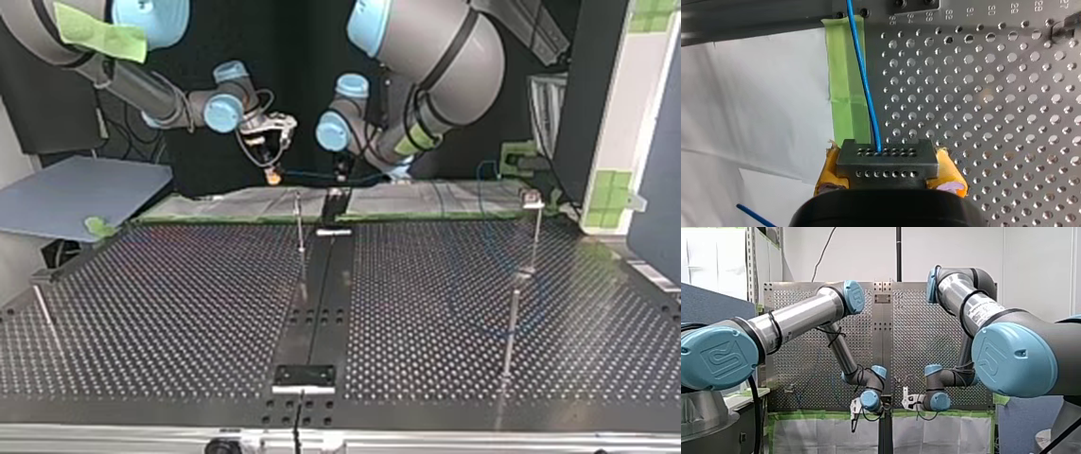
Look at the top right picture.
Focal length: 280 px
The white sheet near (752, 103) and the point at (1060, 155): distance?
roughly 391mm
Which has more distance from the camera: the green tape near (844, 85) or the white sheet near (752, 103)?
the white sheet
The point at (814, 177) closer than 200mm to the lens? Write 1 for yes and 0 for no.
0
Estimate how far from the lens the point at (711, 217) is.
roughly 527mm
